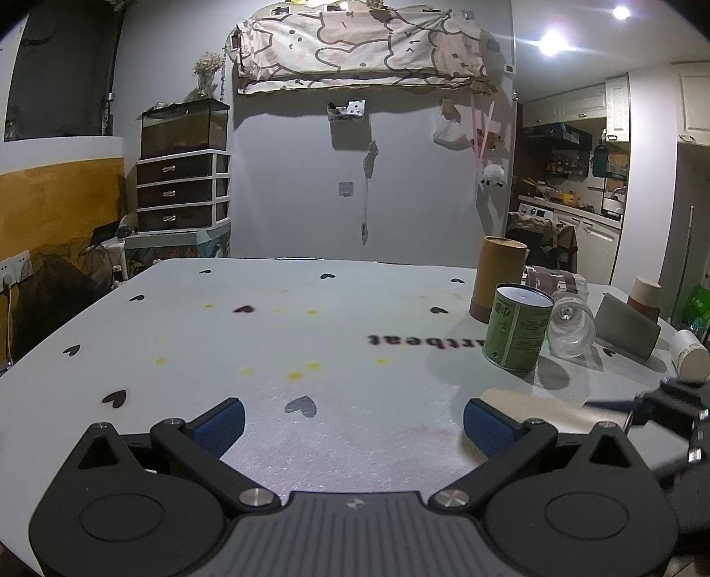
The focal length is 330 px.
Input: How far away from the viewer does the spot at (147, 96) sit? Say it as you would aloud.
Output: Ninety-four centimetres.
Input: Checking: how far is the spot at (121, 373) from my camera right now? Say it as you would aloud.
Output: Twenty-nine centimetres.
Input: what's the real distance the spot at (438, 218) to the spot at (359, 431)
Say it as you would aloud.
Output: One hundred twelve centimetres.
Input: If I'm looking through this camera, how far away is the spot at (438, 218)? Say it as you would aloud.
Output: One hundred twenty-one centimetres.
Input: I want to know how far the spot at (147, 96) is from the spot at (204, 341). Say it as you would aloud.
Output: One hundred thirty-three centimetres.
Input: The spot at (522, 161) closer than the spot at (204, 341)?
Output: No.
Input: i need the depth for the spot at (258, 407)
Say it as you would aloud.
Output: Twenty-seven centimetres.
